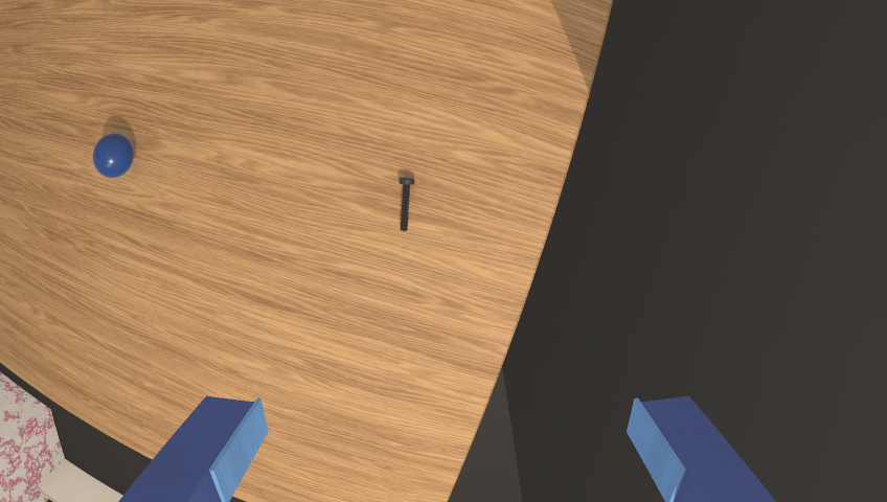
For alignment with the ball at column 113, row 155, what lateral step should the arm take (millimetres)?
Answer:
left 277 millimetres
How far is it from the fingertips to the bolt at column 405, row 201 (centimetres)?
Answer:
approximately 23.7 centimetres
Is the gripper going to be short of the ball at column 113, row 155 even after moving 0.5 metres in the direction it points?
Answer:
nope
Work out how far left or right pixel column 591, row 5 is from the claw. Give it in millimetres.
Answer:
right 107 millimetres
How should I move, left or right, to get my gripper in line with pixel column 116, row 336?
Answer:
left
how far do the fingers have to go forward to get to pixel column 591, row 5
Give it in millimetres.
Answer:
approximately 237 millimetres
